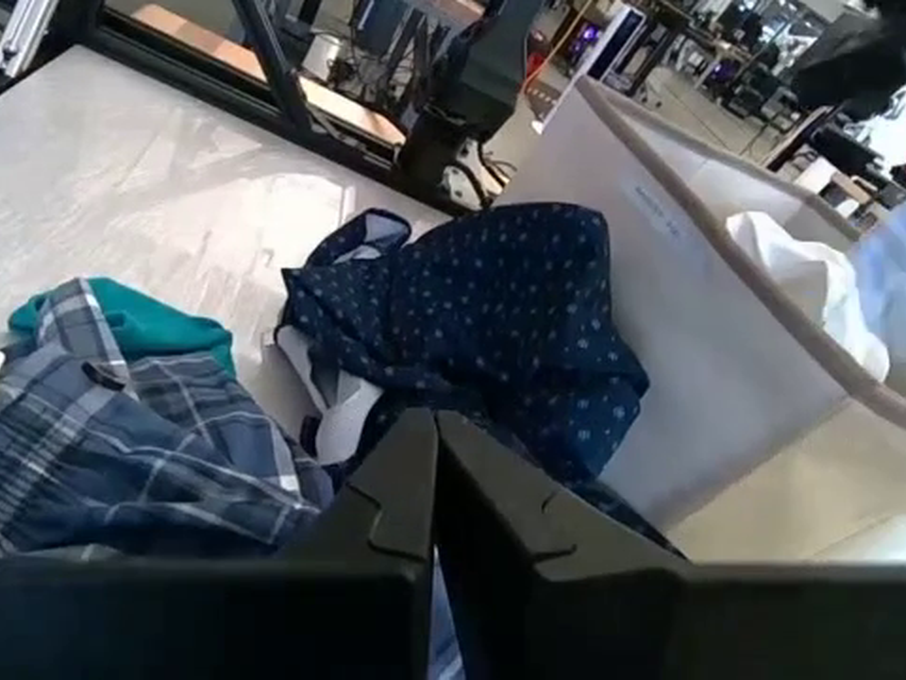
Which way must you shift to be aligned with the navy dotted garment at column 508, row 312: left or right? Right, no doubt.
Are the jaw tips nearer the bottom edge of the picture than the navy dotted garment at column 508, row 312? Yes.
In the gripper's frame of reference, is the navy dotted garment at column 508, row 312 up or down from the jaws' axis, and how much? You'd move 0.047 meters down.
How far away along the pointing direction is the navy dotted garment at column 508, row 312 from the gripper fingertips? The navy dotted garment at column 508, row 312: 0.225 meters.
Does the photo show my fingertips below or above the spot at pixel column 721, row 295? In the photo, the fingertips are below the spot at pixel column 721, row 295.
